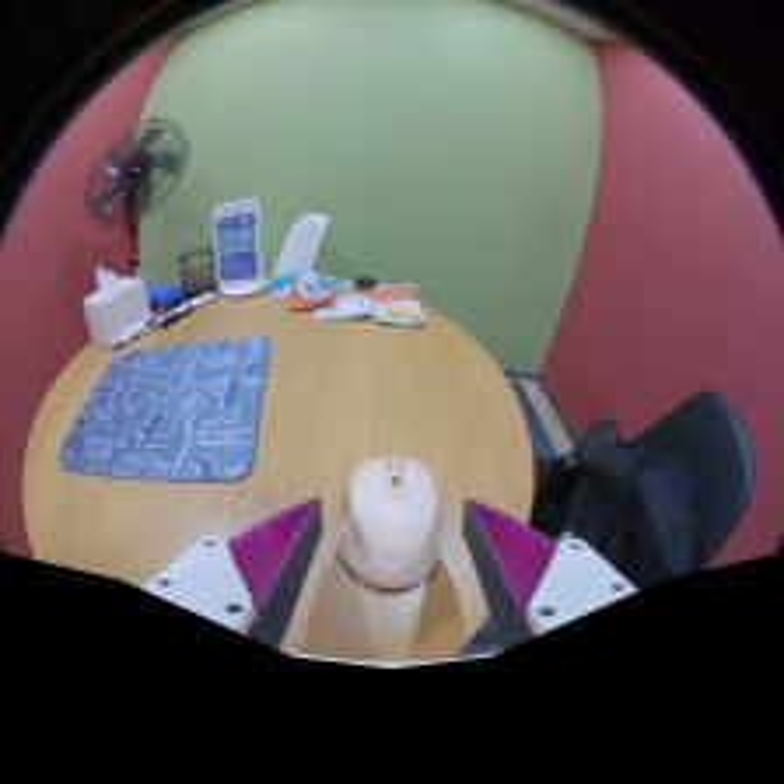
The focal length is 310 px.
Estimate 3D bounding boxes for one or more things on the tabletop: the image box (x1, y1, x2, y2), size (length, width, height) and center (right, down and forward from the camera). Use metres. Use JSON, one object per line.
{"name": "white computer mouse", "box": [340, 458, 438, 592], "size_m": [0.092, 0.066, 0.042], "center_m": [-0.002, 0.095, 0.204]}

